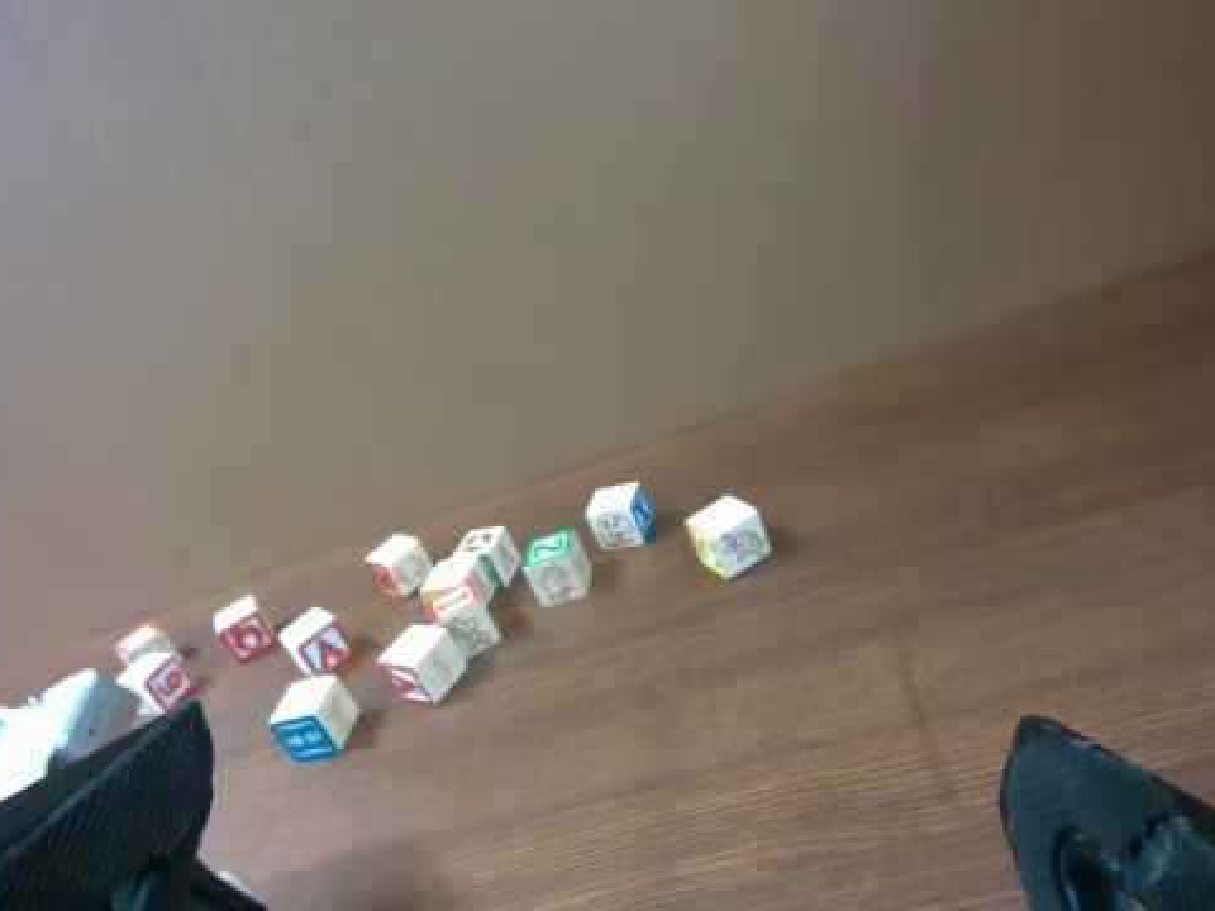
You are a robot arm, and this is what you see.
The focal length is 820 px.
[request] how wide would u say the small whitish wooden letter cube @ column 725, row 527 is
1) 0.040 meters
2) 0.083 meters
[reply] 1) 0.040 meters
